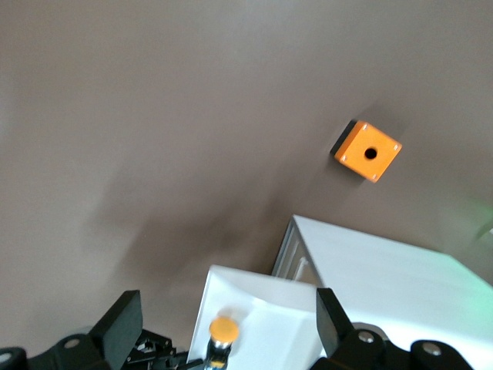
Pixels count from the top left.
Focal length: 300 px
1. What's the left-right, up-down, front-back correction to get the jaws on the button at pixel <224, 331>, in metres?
Left 0.017 m, then down 0.144 m, then forward 0.191 m.
